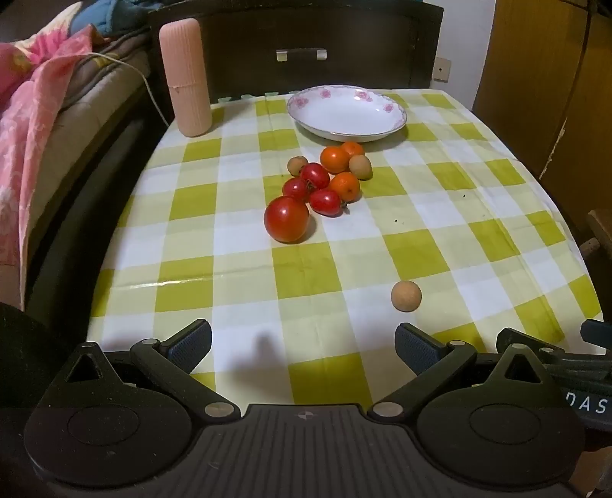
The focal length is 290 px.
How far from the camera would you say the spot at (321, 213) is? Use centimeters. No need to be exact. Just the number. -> 29
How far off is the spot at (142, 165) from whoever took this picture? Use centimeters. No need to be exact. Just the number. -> 35
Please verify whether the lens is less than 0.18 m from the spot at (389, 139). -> No.
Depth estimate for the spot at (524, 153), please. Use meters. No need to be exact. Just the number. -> 0.67
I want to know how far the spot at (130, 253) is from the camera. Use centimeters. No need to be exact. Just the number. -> 26
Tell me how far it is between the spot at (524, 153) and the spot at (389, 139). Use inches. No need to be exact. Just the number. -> 26
